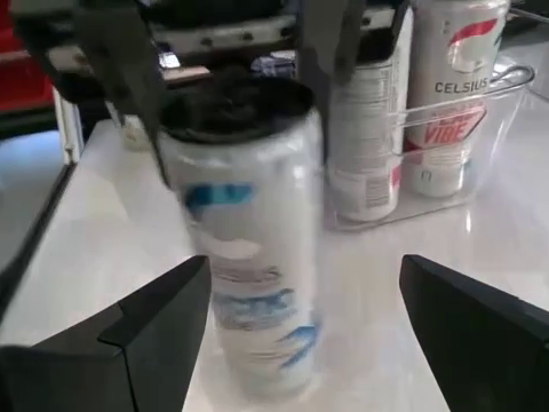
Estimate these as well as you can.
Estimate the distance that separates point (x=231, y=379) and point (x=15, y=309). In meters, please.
0.188
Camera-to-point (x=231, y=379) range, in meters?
0.224
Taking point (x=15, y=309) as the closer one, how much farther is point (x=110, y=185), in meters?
0.118
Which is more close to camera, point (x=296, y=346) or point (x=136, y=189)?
point (x=296, y=346)
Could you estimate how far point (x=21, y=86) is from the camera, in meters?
2.019
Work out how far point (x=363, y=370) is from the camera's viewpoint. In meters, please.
0.219
